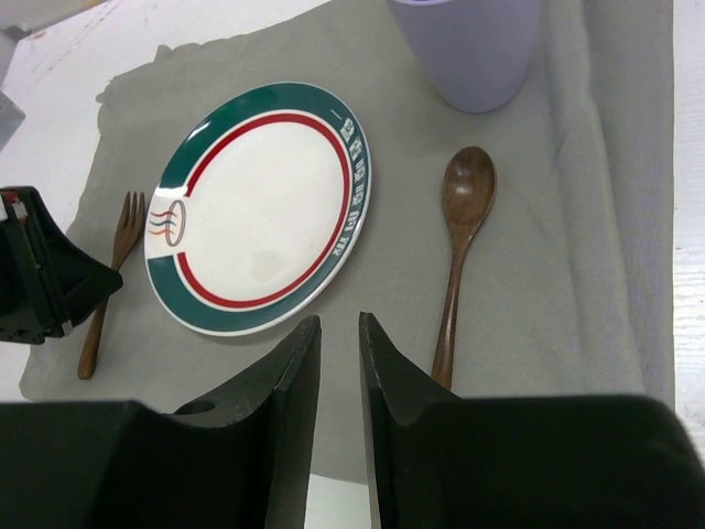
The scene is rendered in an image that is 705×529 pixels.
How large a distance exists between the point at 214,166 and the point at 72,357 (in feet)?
0.662

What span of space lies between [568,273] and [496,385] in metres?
0.070

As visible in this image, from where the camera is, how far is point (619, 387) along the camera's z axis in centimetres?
20.3

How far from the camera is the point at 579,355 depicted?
215mm

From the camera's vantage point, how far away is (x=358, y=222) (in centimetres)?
27.1

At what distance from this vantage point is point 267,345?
298 mm

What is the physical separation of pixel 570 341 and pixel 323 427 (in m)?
0.149

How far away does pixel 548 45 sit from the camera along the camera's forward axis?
267 millimetres

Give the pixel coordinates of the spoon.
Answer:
(461, 243)

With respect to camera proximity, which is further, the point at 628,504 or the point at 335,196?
the point at 335,196

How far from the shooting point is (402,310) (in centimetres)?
26.3

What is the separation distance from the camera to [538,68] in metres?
0.268

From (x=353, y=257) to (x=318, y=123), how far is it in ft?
0.357

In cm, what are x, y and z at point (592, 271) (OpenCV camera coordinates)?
(12.2, 0.2, 22.3)

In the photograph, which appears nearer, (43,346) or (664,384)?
(664,384)

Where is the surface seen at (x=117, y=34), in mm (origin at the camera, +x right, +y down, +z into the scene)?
(-293, -287, 530)

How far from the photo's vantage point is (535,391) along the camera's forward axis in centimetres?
22.0

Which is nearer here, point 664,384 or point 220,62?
point 664,384
